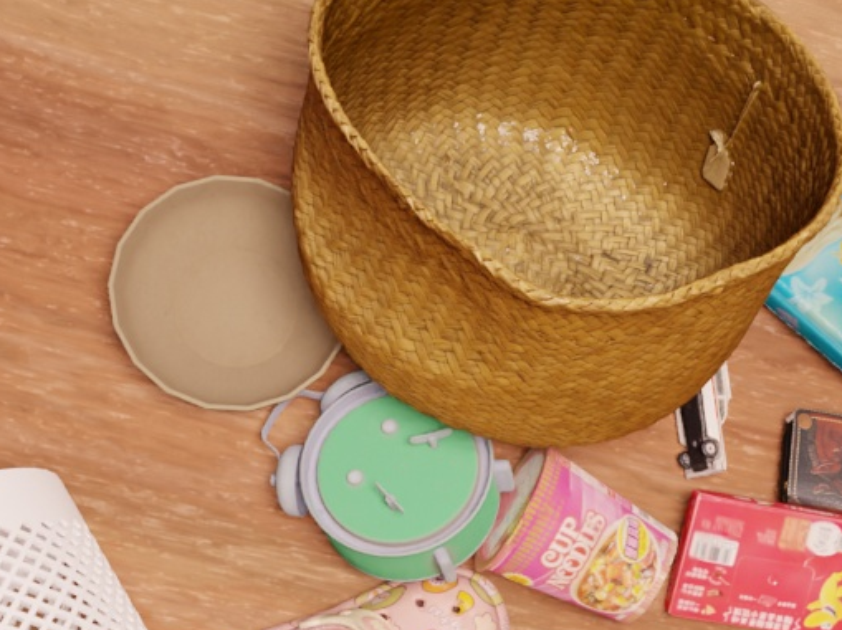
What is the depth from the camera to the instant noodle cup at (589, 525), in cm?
100.3
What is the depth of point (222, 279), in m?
0.96
